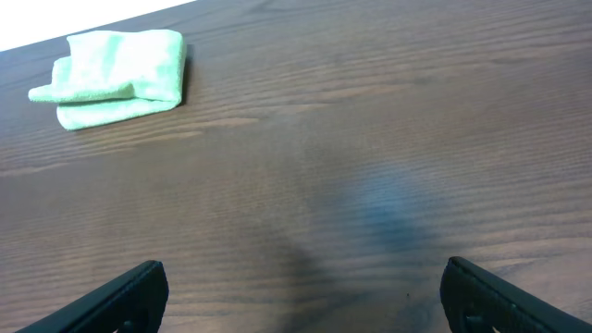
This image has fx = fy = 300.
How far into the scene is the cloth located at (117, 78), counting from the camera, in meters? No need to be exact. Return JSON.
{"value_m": 0.34}
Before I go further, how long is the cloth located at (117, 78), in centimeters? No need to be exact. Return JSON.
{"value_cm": 18}
